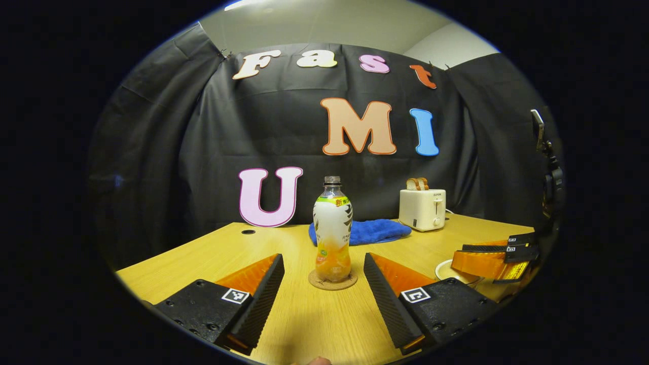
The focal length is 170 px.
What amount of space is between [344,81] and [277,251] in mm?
914

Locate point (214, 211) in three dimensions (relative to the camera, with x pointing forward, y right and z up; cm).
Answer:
(62.8, -51.3, -13.5)

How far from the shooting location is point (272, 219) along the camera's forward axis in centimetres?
61.9

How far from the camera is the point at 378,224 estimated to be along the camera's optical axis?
484mm

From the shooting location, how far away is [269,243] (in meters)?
0.437

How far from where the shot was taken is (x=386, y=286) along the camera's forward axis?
8.6 cm

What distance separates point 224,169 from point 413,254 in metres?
0.786

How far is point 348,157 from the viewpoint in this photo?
69.0cm

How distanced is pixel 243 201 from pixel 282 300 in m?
0.534

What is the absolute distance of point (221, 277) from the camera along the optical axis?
0.221 m

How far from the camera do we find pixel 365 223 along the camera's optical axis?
0.512 metres

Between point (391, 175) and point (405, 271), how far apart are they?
666mm

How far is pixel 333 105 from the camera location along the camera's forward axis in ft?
2.232

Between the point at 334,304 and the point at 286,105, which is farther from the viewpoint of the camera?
the point at 286,105

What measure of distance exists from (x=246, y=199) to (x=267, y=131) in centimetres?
35.4

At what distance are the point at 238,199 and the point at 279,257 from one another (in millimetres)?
609

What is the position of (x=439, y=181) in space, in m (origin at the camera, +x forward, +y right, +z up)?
(0.686, 0.602, 0.030)

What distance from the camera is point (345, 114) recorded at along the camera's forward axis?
0.686 metres

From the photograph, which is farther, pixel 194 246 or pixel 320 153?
pixel 320 153

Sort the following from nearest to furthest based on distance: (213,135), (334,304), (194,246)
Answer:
(334,304), (194,246), (213,135)

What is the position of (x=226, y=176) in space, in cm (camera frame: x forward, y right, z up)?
(63.9, -43.6, 5.2)

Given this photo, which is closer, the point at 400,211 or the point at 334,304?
the point at 334,304

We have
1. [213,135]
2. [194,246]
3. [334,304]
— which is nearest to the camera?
[334,304]
